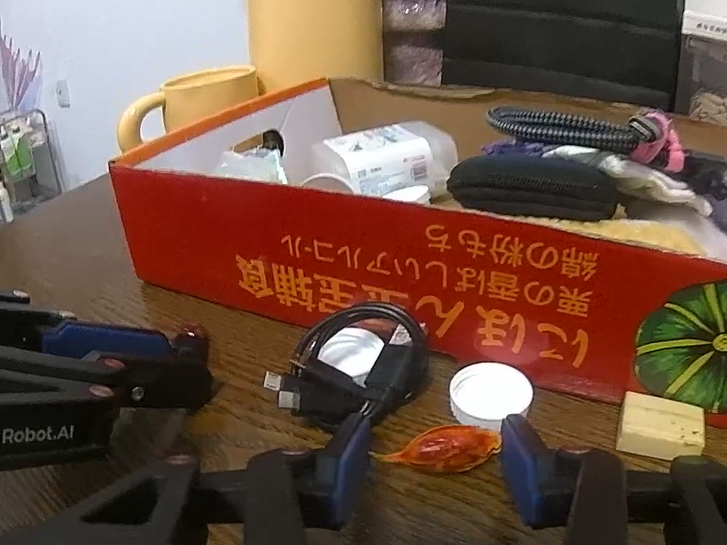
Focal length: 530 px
Which way would you flick the orange wrapper at [449, 449], right or left from the camera's view, to widen its gap to the small tan block at [659, 426]? Answer: Left.
Suppose the camera were aimed squarely at the orange wrapper at [449, 449]. Which way, left or right, should it pan to center the small tan block at [659, 426]? Answer: Right.
